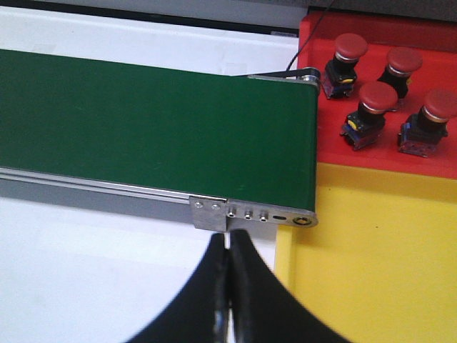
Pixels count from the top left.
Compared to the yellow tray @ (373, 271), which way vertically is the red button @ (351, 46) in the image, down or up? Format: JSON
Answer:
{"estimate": "up"}
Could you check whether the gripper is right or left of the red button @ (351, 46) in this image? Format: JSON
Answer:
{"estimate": "left"}
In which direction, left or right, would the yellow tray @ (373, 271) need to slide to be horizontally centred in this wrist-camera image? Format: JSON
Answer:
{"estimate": "left"}
